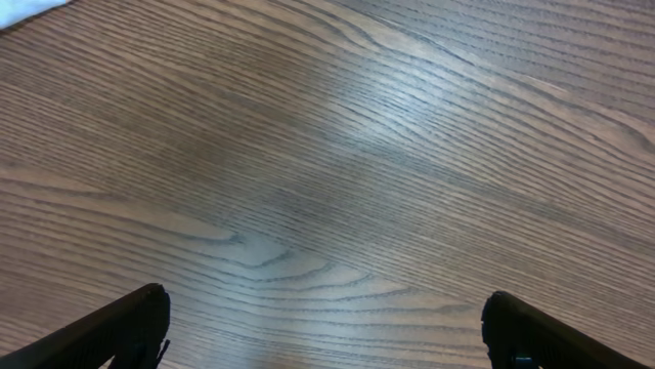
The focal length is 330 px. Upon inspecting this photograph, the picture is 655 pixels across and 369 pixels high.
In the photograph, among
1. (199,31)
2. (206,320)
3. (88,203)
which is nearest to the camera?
(199,31)

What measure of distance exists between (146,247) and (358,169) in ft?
0.52

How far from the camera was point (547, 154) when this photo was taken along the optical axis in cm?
22.5

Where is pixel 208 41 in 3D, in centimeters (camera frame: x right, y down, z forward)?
(-7.4, -8.9, 20.4)

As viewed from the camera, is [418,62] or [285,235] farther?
[285,235]

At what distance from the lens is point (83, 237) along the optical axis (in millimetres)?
233

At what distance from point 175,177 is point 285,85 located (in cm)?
9.6

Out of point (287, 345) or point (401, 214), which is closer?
point (401, 214)

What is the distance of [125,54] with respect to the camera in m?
0.20

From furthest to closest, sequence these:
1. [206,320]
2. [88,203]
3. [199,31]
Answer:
1. [206,320]
2. [88,203]
3. [199,31]

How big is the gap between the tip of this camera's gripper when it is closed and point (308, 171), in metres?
0.14

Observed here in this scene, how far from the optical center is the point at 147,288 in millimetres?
87

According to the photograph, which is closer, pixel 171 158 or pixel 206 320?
pixel 171 158

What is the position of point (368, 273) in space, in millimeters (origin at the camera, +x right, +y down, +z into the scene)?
(29, 64, 243)

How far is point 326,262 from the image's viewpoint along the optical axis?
24.1 cm

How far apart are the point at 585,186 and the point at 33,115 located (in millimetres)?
374

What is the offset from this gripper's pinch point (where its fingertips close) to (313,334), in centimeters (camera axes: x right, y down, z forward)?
(-1.1, 8.1, 16.0)

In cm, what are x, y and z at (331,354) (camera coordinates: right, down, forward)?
(0.2, 13.2, 25.9)

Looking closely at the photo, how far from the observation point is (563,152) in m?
0.22

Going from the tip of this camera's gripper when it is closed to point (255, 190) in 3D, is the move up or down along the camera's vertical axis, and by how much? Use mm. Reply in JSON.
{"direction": "up", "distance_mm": 31}

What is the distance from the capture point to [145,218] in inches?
9.07

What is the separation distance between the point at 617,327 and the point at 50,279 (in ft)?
1.42

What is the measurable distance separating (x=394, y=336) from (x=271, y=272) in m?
0.11

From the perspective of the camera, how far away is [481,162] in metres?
0.23

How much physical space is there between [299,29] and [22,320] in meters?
0.29

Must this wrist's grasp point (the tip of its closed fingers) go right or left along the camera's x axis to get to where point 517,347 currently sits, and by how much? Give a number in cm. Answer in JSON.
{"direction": "right", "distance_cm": 4.7}

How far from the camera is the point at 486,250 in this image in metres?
0.24
